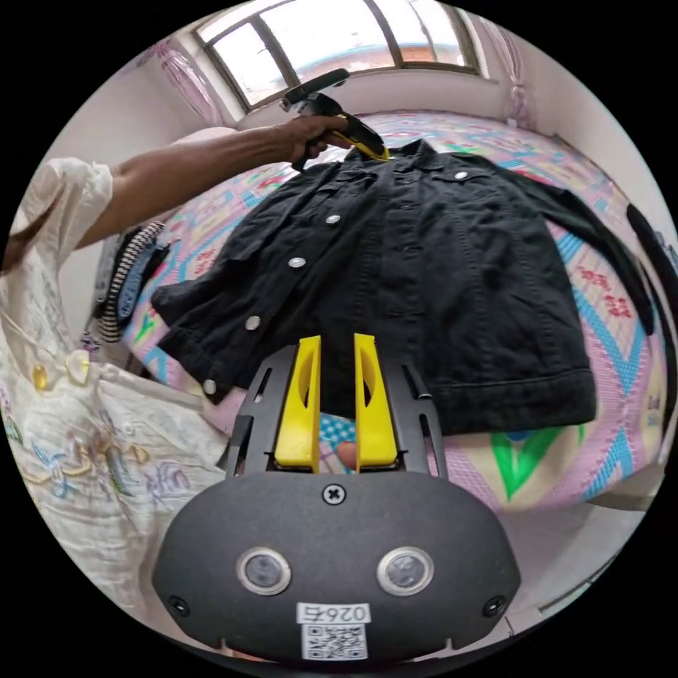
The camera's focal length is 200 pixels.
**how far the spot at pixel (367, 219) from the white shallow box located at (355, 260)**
I don't see the white shallow box anywhere in the frame.

**The black denim jacket located at (424, 282) — depth?**
27.2cm or so.

**Estimate depth: the spot at pixel (202, 291).**
I'd say 38.6cm.

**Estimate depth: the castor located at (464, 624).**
This photo doesn't show any castor.

